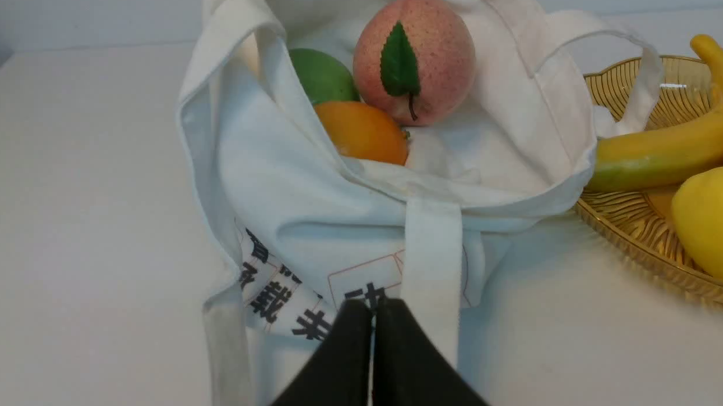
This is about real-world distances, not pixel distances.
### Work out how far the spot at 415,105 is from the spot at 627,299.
Roughly 0.149 m in a straight line.

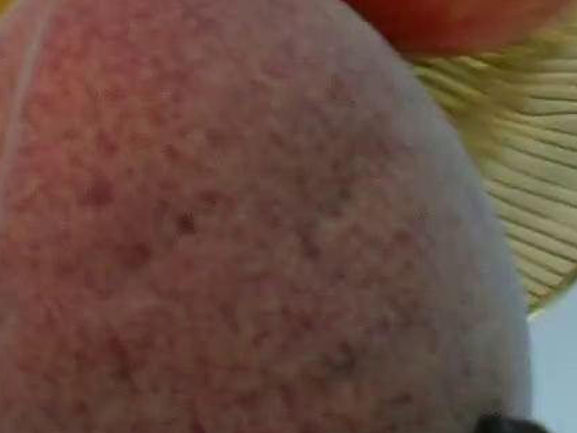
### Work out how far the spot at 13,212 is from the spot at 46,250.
Roughly 0.005 m in a straight line.

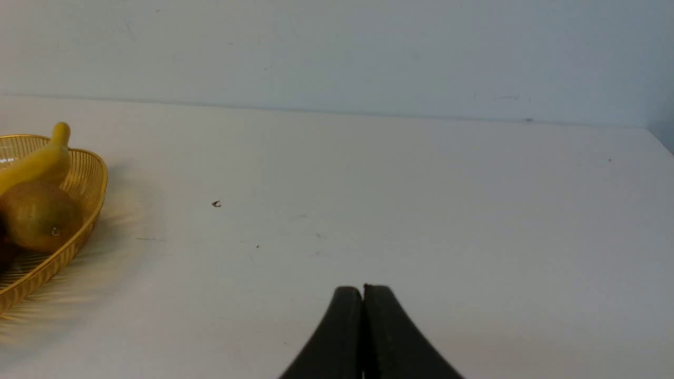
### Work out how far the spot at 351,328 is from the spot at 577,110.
Roughly 0.568 m in a straight line.

